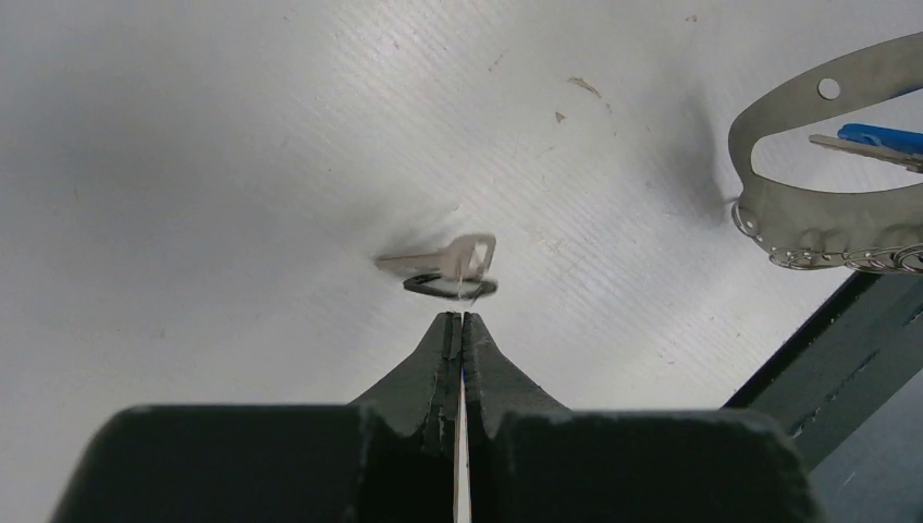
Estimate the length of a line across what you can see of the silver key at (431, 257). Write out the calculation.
True size ≈ 5.2 cm
Edge pixels: (378, 257), (491, 257)
Size in pixels = 491 − 378 = 113 px
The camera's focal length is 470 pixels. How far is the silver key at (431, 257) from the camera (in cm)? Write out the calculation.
Distance from the camera = focal length × true size ÷ size in pixels = 470 × 5.2 ÷ 113 = 21.6 cm
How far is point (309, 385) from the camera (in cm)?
21.9
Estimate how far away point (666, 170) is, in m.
0.230
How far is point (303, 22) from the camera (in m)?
0.162
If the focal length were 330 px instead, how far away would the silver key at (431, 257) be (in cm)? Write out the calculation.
Distance from the camera = focal length × true size ÷ size in pixels = 330 × 5.2 ÷ 113 = 15.2 cm
